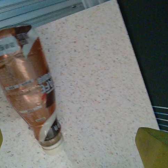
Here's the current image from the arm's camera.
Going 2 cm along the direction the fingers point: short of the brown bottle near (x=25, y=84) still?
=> yes
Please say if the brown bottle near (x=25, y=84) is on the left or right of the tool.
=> Hmm, left.
